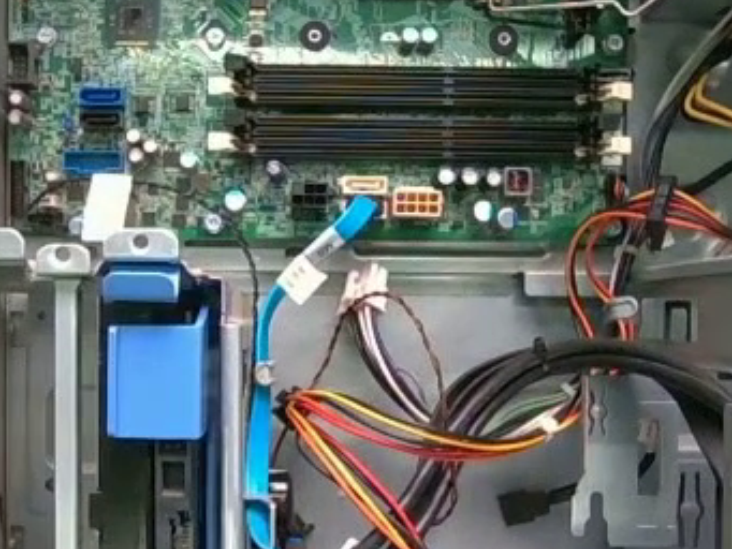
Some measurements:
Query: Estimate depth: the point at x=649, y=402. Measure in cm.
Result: 30.0 centimetres
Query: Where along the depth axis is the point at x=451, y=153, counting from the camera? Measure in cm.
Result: 33.5 centimetres
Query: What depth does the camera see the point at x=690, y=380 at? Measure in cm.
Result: 25.9 centimetres
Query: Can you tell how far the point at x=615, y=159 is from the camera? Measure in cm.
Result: 34.5 centimetres
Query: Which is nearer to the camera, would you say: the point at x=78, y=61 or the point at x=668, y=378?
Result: The point at x=668, y=378
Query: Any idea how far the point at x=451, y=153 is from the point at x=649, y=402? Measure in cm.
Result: 11.7 centimetres
